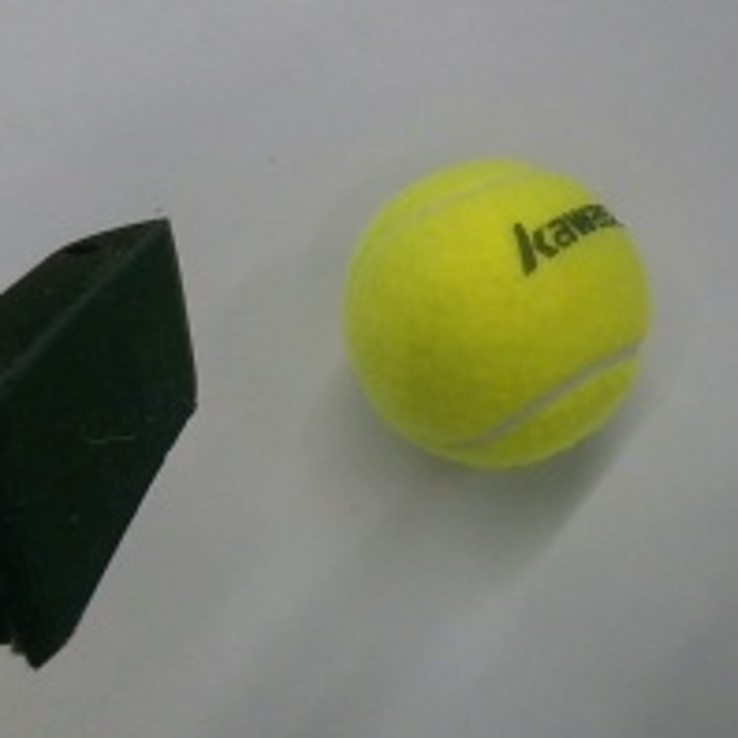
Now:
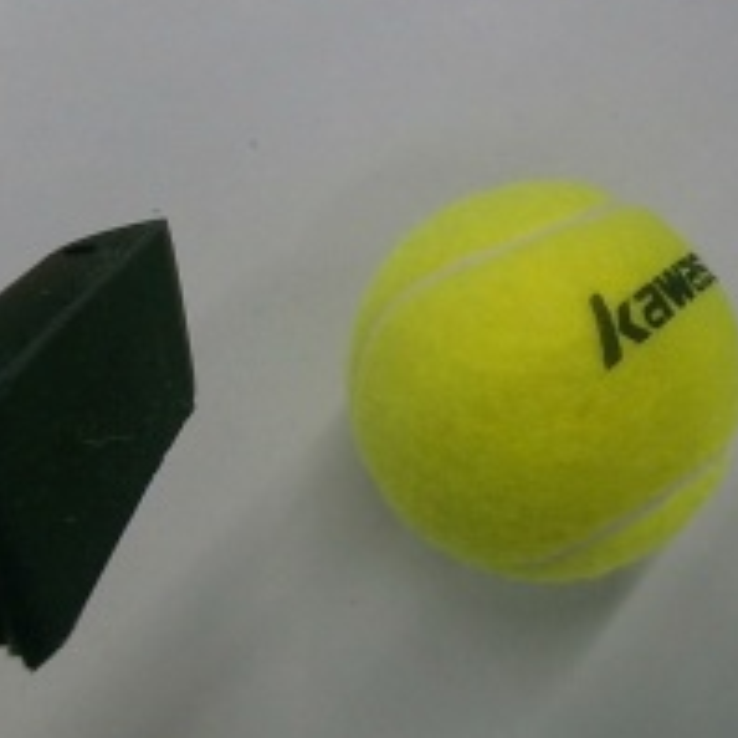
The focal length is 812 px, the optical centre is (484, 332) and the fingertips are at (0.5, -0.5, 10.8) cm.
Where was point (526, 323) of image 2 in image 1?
[466, 244]
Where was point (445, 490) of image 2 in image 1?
[412, 374]
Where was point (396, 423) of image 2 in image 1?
[376, 328]
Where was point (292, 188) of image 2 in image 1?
[301, 192]
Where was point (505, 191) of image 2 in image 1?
[457, 165]
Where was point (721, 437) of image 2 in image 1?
[624, 337]
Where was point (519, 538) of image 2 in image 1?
[468, 409]
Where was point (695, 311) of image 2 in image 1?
[596, 239]
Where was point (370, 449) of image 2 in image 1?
[358, 356]
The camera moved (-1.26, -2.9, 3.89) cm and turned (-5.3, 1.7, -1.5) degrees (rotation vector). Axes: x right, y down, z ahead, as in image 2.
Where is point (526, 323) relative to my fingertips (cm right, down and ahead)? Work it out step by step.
Same point in image 1: (466, 244)
Lens distortion: small
Without the rotation = (466, 244) rotated by (5.3, -1.7, 1.5) degrees = (445, 166)
Disparity in y = 166 - 323 = -157 px
Pixels from centre = 166 - 332 = -166 px
Depth = (focal length * move down - pixels from centre * move ahead) / disparity = (812 * (-2.9) - (-166) * 3.89) / (-157) = (-2354.8 - (-645.74)) / (-157) = -1709.06 / (-157) = 10.9 cm
Right of the camera = (x - centre x) * depth / focal length = (526 - 484) * 10.9 / 812 = 0.6 cm
Down from the camera = (y - centre y) * depth / focal length = (323 - 332) * 10.9 / 812 = -0.1 cm
Offset = (right, down, depth) - fingertips = (0.6, -0.1, 10.9) - (0.5, -0.5, 10.8) = (0.1, 0.4, 0.1) cm
Would closing now pinch that exact spot? yes
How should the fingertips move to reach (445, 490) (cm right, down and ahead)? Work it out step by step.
Same point in image 1: (412, 374)
Lens distortion: small
Without the rotation = (412, 374) rotated by (5.3, -1.7, 1.5) degrees = (388, 297)
Disparity in y = 297 - 490 = -193 px
Pixels from centre = 297 - 332 = -35 px
Depth = (focal length * move down - pixels from centre * move ahead) / disparity = (812 * (-2.9) - (-35) * 3.89) / (-193) = (-2354.8 - (-136.15)) / (-193) = -2218.65 / (-193) = 11.5 cm
Right of the camera = (x - centre x) * depth / focal length = (445 - 484) * 11.5 / 812 = -0.6 cm
Down from the camera = (y - centre y) * depth / focal length = (490 - 332) * 11.5 / 812 = 2.2 cm
Offset = (right, down, depth) - fingertips = (-0.6, 2.2, 11.5) - (0.5, -0.5, 10.8) = (-1.1, 2.7, 0.7) cm
Would closing now pinch that exact spot? no
